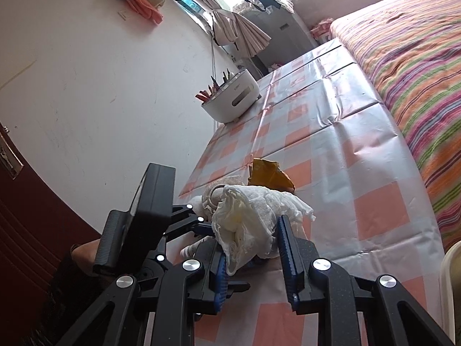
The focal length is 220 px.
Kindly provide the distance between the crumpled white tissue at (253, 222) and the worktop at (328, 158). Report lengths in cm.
24.0 centimeters

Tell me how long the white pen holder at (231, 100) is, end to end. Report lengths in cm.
20.5 centimeters

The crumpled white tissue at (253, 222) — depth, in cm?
10.8 centimeters

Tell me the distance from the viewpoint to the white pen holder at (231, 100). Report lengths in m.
0.712 meters

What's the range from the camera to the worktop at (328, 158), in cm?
31.5 centimeters

